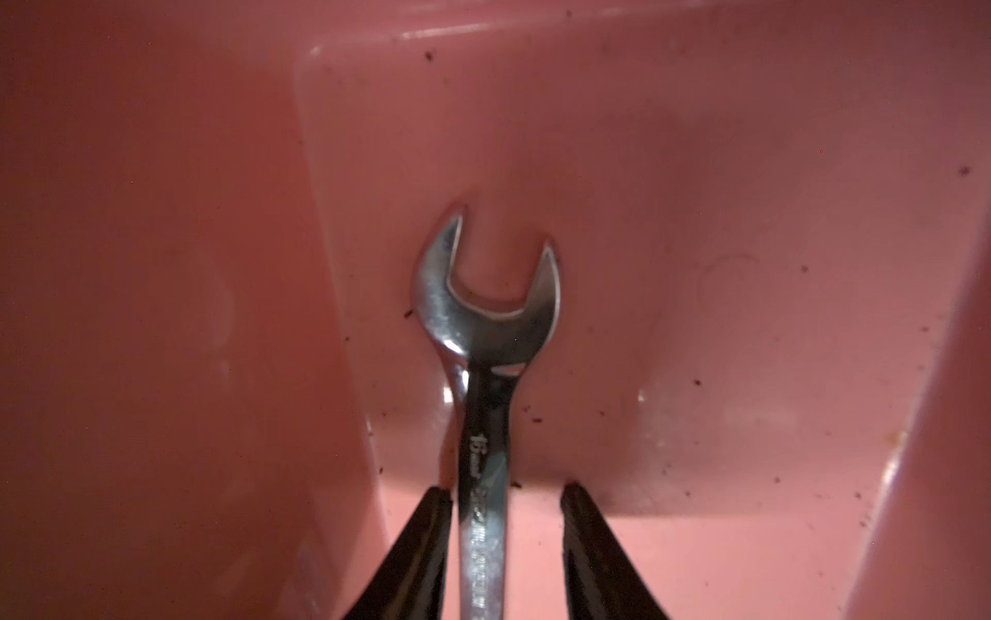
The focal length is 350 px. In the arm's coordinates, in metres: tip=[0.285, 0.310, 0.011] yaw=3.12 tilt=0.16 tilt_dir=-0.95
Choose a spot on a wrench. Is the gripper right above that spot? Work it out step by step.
Wrench: at (486, 341)
Where the gripper would land: (498, 506)
Offset right in the picture ~ -0.002 m
Offset up in the picture ~ 0.046 m
Picture right, in the arm's axes = (cos(yaw), sin(yaw)) = (cos(3.12), sin(3.12)) = (-1.000, 0.022)
Picture up, in the arm's axes = (-sin(yaw), cos(yaw)) = (-0.022, -1.000)
Move = offset right * picture right + offset up * picture up = -0.002 * (-1.000, 0.022) + 0.046 * (-0.022, -1.000) = (0.001, -0.046) m
Goal = tip + move = (0.285, 0.310) + (0.001, -0.046) = (0.286, 0.264) m
Distance to move = sqrt(0.001**2 + (-0.046)**2) = 0.046 m
Lined up (within 0.02 m)? 0.046 >= 0.02, so no
